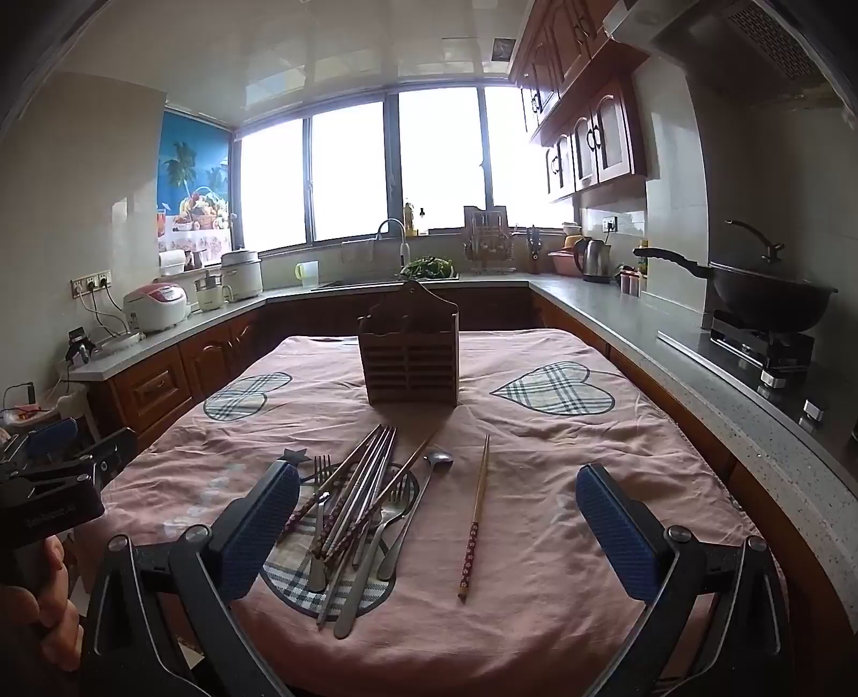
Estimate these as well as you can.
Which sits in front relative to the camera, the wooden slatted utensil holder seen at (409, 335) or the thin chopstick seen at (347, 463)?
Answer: It looks like the thin chopstick is nearer.
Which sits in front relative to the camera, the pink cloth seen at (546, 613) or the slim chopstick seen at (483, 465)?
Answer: It looks like the pink cloth is nearer.
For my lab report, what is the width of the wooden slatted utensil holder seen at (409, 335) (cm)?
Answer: Best guess: 14.8 centimeters.
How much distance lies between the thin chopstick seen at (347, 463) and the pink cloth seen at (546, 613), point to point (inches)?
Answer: Estimated: 10.8 inches.
